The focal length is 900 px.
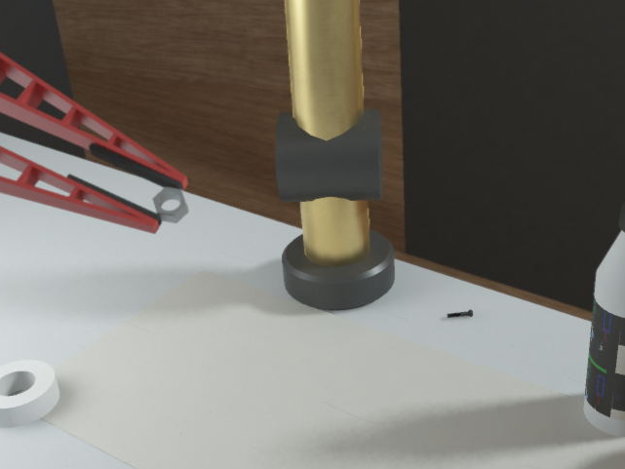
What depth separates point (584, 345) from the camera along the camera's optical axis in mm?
741

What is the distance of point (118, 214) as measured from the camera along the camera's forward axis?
0.279 metres

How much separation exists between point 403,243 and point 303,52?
6.912 feet

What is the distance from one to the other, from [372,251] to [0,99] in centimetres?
55.9

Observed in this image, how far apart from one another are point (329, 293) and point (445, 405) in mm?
161

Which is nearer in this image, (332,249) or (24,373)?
(24,373)

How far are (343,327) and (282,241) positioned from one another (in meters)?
0.171

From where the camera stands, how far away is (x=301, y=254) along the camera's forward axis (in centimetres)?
83.5

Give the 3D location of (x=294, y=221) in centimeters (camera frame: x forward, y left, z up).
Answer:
(298.5, 5.8, 4.2)

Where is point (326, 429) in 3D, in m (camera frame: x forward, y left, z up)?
(0.674, -0.010, -0.146)

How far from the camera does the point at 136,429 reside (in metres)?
0.691

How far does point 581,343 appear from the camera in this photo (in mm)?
743

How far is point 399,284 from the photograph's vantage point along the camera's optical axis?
2.768 ft

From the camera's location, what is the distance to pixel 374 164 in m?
0.749

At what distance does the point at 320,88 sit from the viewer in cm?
73.7

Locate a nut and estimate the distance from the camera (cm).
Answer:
[171,195], 28.5 cm
